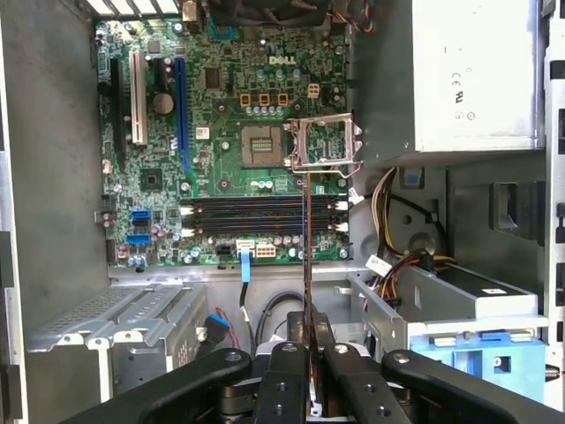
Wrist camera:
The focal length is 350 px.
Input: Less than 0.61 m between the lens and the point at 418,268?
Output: yes
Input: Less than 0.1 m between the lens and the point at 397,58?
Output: no
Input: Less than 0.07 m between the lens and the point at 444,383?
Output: no
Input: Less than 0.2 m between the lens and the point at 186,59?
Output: no
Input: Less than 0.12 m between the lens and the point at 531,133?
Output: no
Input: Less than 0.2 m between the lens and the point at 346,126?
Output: no
